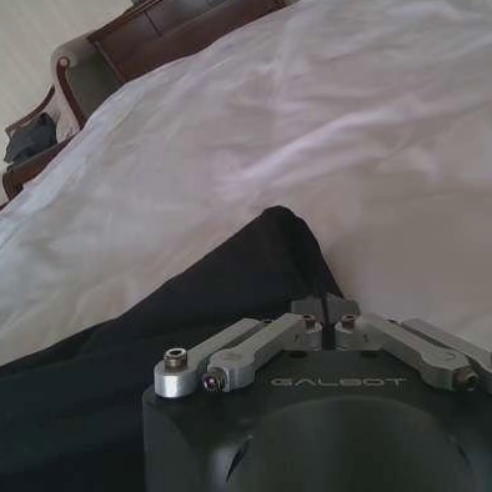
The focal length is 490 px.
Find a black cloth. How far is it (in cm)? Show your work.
Position in the image: (33, 139)
Opposite edges: (5, 152), (55, 125)
Apparent size = √((55 − 5)² + (152 − 125)²) = 57 px
Physical size ≈ 38.2 cm
Depth = focal length × physical size / apparent size = 490 × 38.2 / 57 = 328.4 cm
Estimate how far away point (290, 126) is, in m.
0.540
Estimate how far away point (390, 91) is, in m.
0.487
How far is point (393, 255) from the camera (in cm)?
25.9
